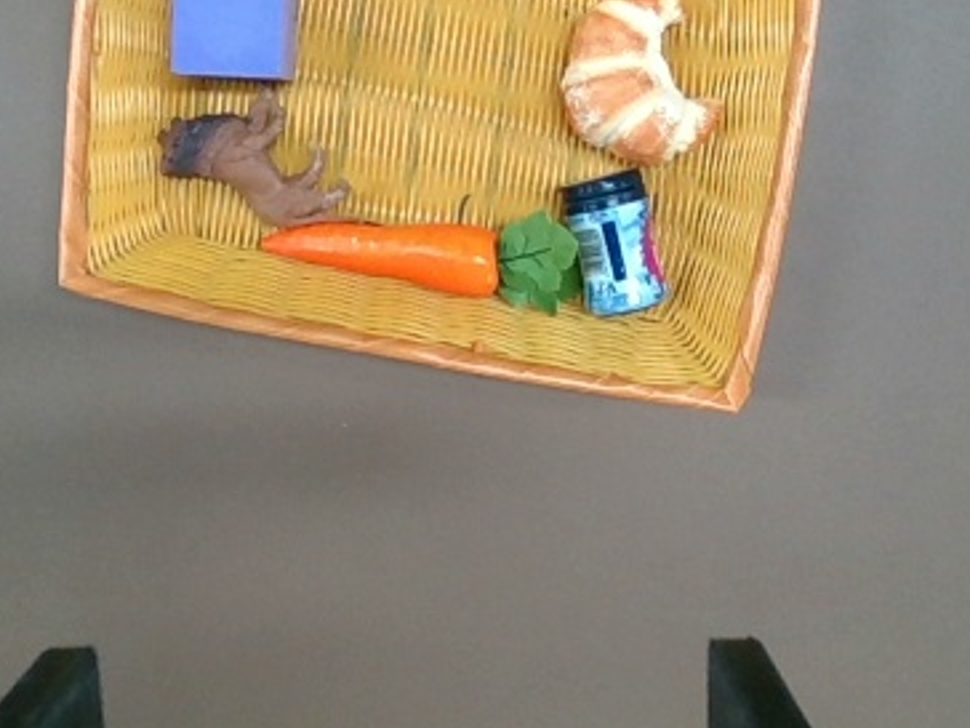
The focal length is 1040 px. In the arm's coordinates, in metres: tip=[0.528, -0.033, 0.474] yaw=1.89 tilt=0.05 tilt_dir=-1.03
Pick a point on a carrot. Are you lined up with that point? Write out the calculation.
Carrot: pixel (446, 257)
Spot straight below the gripper: (485, 289)
Offset right in the image ≈ -0.022 m
Offset up in the image ≈ 0.018 m
Image right, in the arm's axes = (cos(yaw), sin(yaw)) = (cos(1.89), sin(1.89)) = (-0.314, 0.949)
Image up, in the arm's axes = (-sin(yaw), cos(yaw)) = (-0.949, -0.314)
Move = offset right × image right + offset up × image up = -0.022 × (-0.314, 0.949) + 0.018 × (-0.949, -0.314) = (-0.010, -0.027) m
New position = tip + move = (0.528, -0.033) + (-0.010, -0.027) = (0.518, -0.060) m
Distance to move = √((-0.010)² + (-0.027)²) = 0.029 m
Lined up (within 0.02 m)? 0.029 ≥ 0.02, so no
